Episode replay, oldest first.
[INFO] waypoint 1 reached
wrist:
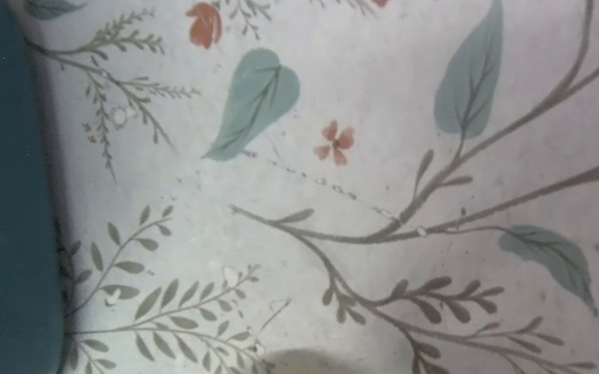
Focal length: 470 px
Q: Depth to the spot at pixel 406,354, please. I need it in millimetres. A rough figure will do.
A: 118
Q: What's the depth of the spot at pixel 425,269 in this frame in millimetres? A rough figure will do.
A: 117
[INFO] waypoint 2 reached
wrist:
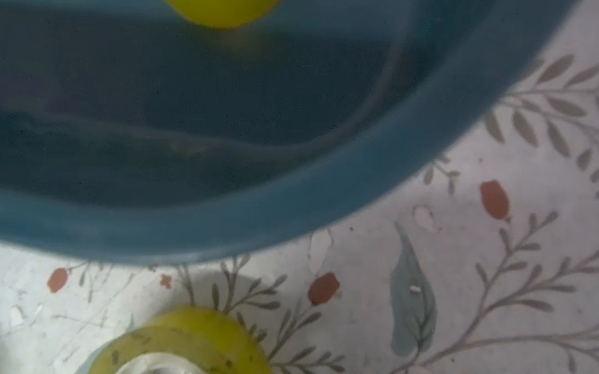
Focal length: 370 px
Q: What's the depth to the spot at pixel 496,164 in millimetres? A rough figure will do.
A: 95
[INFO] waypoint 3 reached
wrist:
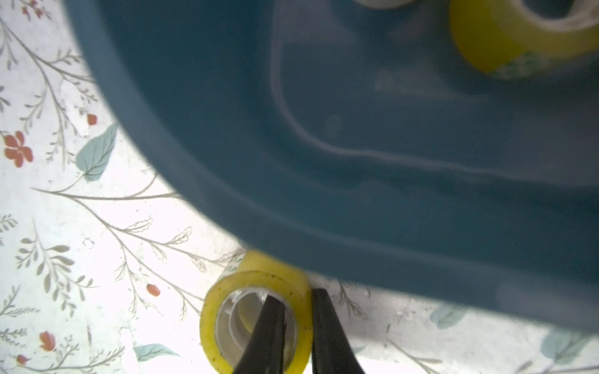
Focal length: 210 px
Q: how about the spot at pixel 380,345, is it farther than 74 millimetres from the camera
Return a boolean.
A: True
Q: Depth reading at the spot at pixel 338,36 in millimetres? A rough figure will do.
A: 83
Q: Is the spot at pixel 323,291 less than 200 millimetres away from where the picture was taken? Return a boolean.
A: True
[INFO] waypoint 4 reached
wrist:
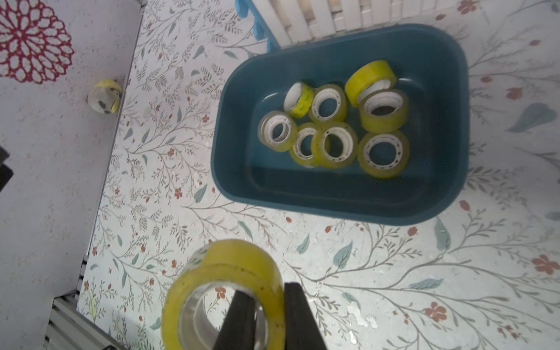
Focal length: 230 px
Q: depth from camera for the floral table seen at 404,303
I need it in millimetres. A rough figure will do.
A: 233
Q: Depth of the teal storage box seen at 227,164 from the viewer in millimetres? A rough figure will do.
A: 295
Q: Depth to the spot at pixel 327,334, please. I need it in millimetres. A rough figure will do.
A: 256
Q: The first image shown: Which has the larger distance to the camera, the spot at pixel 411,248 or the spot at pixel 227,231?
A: spot at pixel 227,231
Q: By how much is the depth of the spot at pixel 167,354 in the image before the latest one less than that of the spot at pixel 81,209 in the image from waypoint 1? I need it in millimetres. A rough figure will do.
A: 56
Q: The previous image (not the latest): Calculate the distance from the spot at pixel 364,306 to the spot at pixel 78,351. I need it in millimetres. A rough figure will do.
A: 166
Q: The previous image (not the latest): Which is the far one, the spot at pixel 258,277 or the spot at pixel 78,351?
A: spot at pixel 78,351
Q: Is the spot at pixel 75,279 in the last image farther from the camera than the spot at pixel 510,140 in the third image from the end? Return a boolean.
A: True
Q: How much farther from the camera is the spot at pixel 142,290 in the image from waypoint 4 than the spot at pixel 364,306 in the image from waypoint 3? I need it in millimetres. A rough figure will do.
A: 288
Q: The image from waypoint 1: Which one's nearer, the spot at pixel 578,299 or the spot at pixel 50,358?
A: spot at pixel 578,299
